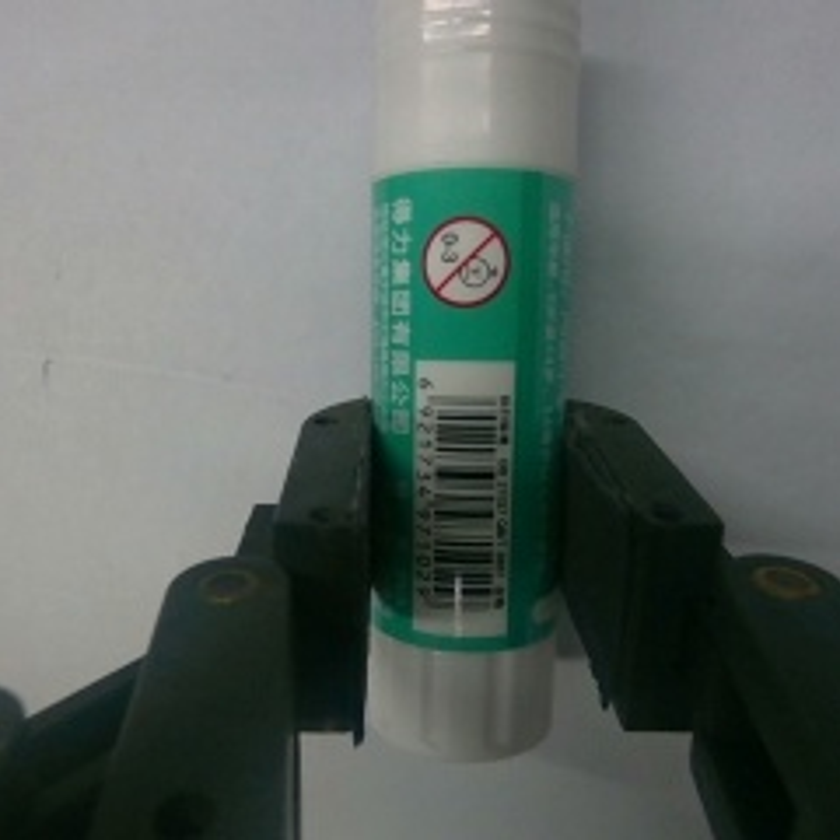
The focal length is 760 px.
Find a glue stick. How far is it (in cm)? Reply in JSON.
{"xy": [477, 57], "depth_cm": 7.0}
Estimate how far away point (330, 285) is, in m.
0.124
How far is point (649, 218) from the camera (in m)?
0.106
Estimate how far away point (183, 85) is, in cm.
13.0
